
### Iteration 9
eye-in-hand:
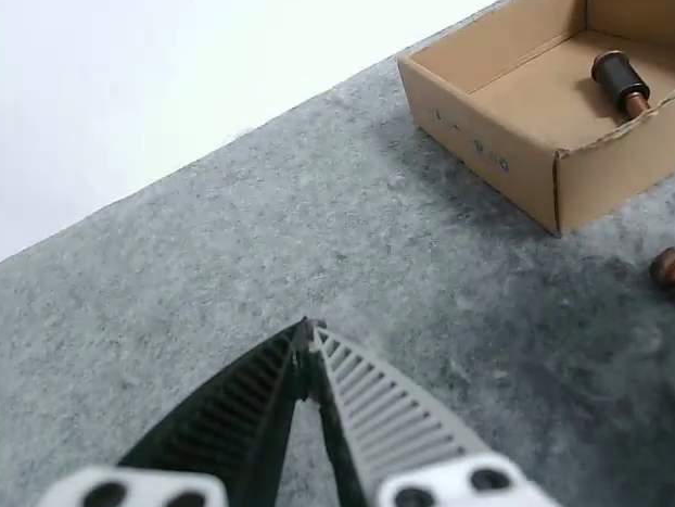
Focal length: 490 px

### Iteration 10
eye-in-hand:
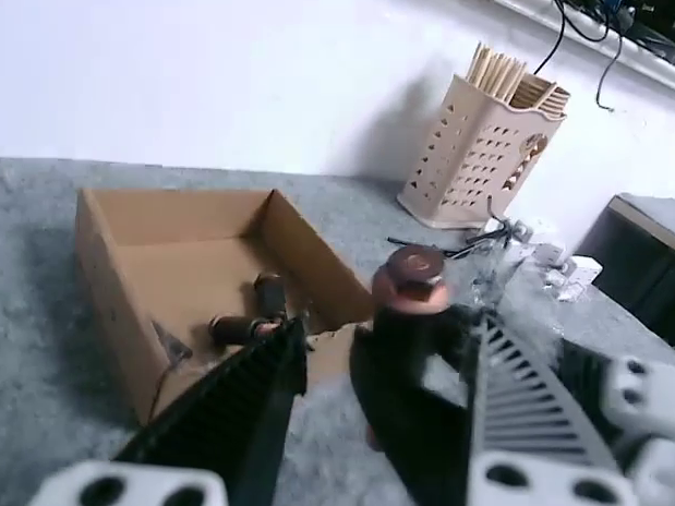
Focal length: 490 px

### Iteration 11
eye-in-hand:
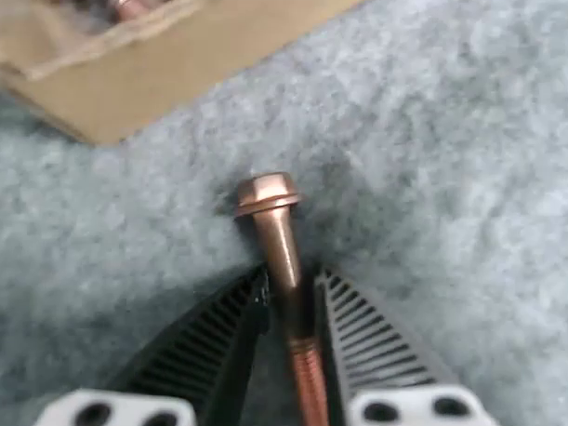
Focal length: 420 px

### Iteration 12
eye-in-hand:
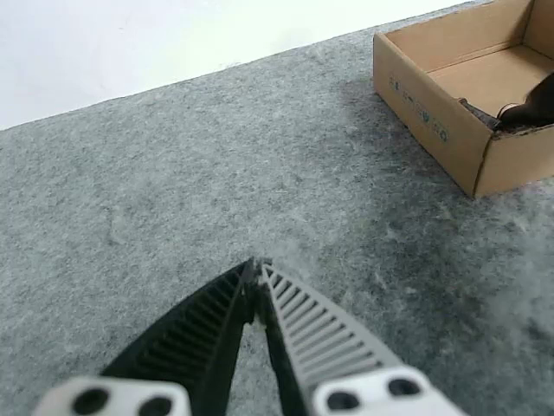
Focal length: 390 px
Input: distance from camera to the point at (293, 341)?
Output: 9.4 centimeters.
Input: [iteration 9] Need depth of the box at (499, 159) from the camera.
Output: 25.0 centimeters.
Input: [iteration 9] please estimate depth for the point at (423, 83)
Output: 30.7 centimeters.
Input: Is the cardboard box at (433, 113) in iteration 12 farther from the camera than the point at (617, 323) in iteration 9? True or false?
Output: True.
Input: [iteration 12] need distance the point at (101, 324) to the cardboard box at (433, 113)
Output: 25.9 centimeters.
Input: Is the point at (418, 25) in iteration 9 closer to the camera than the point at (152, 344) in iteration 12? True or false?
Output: False.
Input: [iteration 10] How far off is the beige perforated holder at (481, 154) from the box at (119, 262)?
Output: 41.9 centimeters.
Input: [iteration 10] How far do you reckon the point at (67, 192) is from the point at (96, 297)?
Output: 13.9 centimeters.
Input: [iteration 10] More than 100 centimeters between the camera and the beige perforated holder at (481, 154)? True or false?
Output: False.
